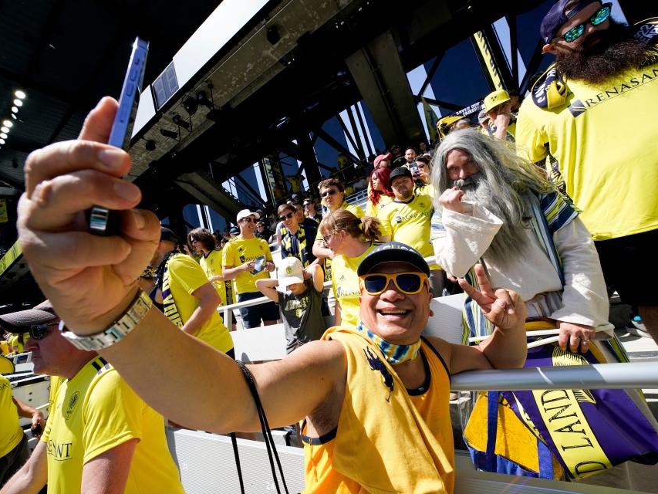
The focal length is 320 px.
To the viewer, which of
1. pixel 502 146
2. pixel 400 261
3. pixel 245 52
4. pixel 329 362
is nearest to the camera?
pixel 329 362

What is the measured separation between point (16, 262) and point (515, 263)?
77.6ft

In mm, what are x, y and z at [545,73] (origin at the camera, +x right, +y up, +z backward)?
(1325, 1063, -2051)

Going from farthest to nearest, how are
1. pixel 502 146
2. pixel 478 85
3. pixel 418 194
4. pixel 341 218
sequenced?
pixel 478 85
pixel 418 194
pixel 341 218
pixel 502 146

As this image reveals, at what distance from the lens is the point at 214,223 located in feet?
63.8

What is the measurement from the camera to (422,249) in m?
3.56

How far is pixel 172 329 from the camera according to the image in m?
0.81

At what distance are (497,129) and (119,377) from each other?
3.97 m

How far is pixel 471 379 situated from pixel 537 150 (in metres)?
1.50

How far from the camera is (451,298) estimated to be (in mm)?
3016

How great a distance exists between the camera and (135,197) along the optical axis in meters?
0.60

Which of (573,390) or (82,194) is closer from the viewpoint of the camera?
(82,194)

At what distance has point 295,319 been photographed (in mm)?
3399

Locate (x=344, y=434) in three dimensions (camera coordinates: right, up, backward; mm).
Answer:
(48, -610, -1052)

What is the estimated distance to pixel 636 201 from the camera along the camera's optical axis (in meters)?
1.64

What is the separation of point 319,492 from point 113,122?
3.98 feet

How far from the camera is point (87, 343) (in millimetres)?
664

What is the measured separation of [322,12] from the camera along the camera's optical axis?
8482 mm

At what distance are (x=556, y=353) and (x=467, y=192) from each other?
33.7 inches

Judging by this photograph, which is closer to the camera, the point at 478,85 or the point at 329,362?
the point at 329,362

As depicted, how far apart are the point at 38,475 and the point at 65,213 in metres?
2.18

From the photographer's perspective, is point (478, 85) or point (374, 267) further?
point (478, 85)

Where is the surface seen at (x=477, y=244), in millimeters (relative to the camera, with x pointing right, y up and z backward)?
(693, 12, -1553)
